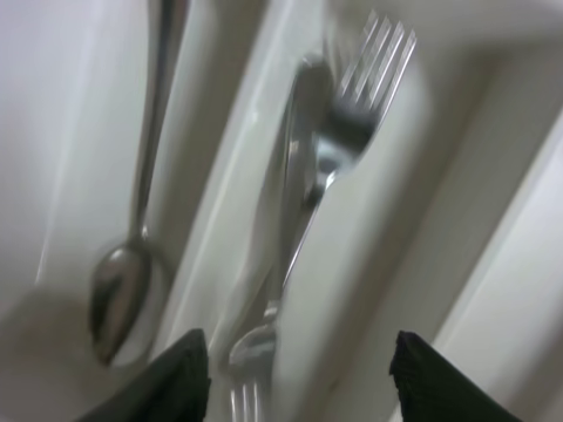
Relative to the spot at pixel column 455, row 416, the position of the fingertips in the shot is higher.
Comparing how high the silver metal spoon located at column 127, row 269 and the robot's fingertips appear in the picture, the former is higher.
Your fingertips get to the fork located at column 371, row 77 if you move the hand 3.2cm to the right, 5.4cm up and 11.0cm forward.
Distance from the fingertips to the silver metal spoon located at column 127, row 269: 13.0cm.
